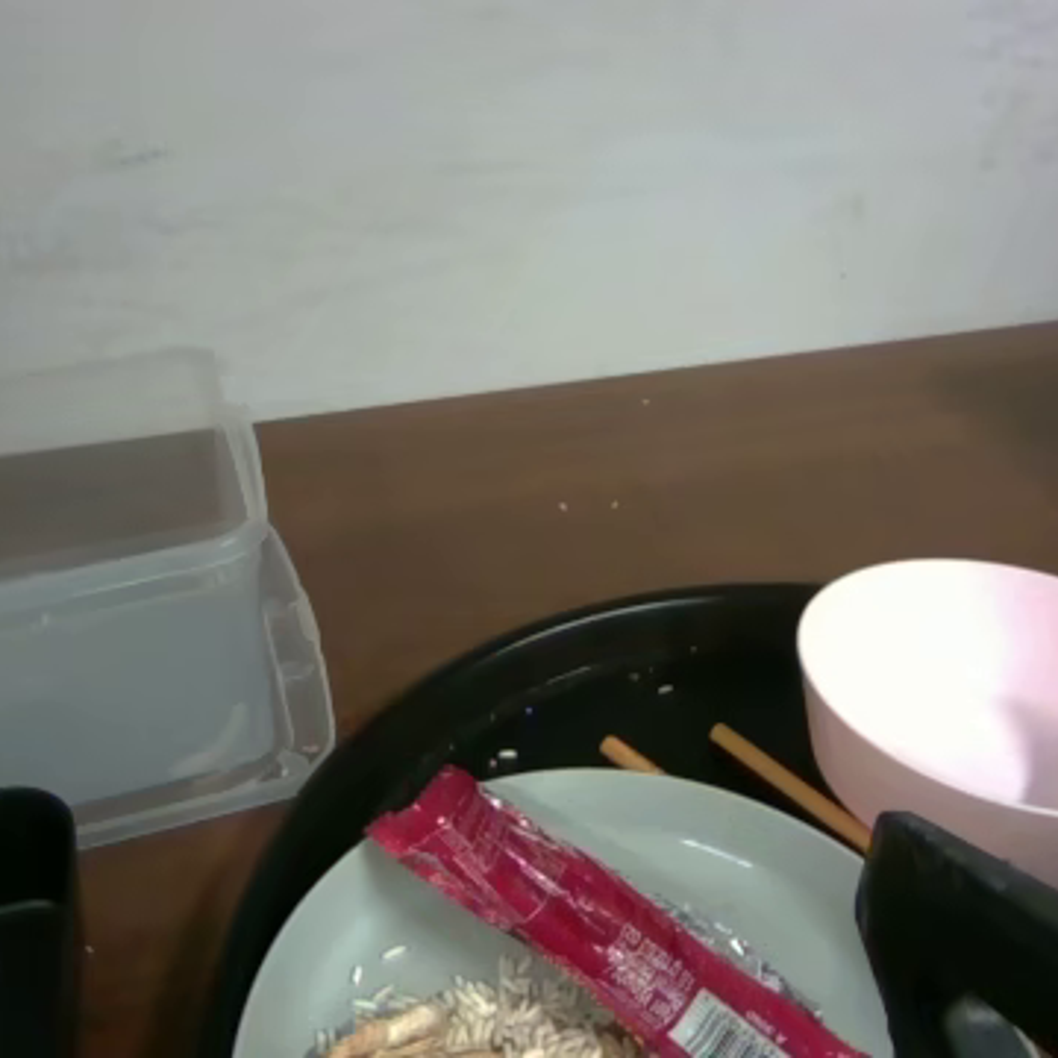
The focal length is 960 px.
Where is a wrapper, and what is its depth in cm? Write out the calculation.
Location: (609, 927)
Edges: (588, 988), (648, 897)
Apparent span = √((648 − 588)² + (988 − 897)²) = 109 px
Actual span ≈ 3.0 cm
Depth = focal length × actual span ÷ apparent span = 960 × 3.0 ÷ 109 = 26.4 cm
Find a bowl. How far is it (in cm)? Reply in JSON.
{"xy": [1021, 721], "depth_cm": 33.5}
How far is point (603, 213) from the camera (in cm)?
59.5
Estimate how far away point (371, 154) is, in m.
0.558
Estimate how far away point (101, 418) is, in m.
0.590
